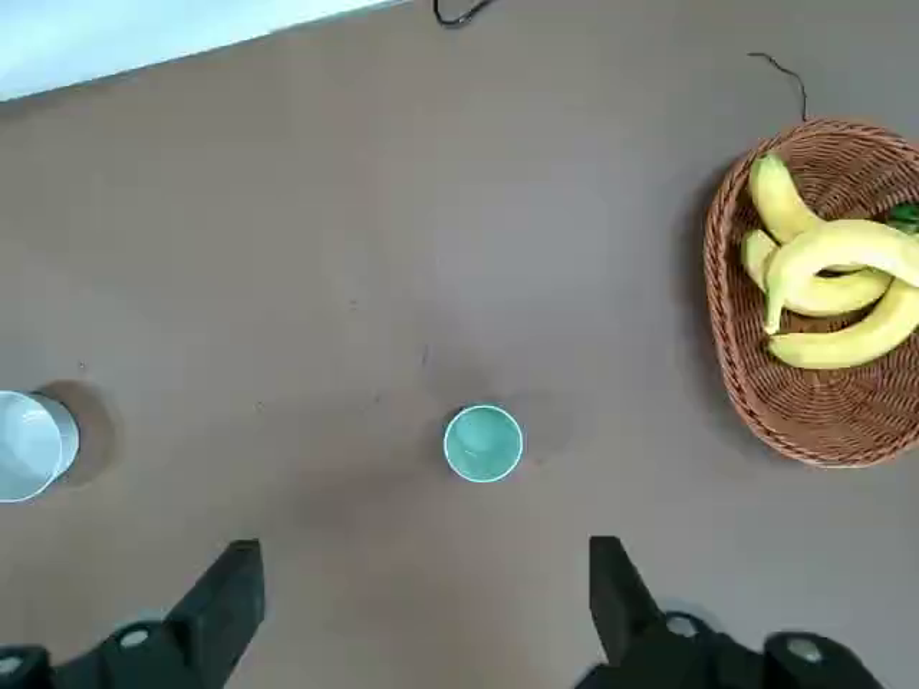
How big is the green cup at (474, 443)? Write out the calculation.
True span ~ 8.3 cm
Edges: (444, 443), (523, 443)
Span in pixels = 523 - 444 = 79 px
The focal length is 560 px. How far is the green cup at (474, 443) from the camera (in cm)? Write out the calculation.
Distance from the camera = focal length * true span / span in pixels = 560 * 8.3 / 79 = 58.8 cm
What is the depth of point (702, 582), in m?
0.636
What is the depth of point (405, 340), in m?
0.623
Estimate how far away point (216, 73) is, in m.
0.606
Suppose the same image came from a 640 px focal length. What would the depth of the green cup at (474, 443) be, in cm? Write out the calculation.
Distance from the camera = focal length * true span / span in pixels = 640 * 8.3 / 79 = 67.2 cm
